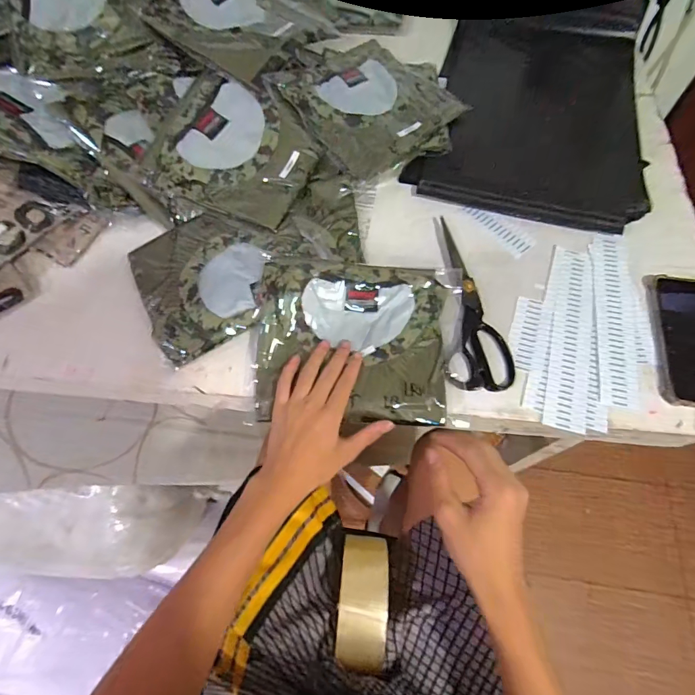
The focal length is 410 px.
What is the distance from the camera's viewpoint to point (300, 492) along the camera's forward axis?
0.406 metres

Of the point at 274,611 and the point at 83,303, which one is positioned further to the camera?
the point at 83,303

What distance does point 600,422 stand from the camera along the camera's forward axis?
17.39 inches

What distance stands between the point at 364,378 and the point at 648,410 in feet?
1.032

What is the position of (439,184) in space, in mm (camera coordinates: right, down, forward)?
(134, -236, 595)

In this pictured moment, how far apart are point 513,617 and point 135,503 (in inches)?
29.97

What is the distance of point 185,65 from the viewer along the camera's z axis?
554 millimetres

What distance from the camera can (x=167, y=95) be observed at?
0.551 m

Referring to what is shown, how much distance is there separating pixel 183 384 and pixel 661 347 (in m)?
0.553

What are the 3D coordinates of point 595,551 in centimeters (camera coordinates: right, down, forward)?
(71.5, 58.7, 118.2)

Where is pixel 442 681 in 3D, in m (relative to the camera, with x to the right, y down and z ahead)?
(0.091, 0.319, 0.392)

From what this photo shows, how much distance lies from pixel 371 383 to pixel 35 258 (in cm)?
47.5

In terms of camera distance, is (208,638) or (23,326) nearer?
(208,638)

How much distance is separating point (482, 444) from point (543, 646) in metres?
1.160

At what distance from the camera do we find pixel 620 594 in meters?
1.134

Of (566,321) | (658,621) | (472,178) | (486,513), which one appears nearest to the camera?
(486,513)

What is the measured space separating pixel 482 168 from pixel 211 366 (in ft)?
1.549

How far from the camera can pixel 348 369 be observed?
0.450 meters

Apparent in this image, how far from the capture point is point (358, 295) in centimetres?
49.1

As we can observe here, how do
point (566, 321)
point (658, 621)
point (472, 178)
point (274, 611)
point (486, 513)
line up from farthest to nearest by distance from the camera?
point (658, 621) → point (472, 178) → point (566, 321) → point (274, 611) → point (486, 513)

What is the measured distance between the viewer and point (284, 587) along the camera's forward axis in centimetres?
43.0

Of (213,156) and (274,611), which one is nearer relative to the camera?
(274,611)

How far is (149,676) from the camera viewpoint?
0.313m
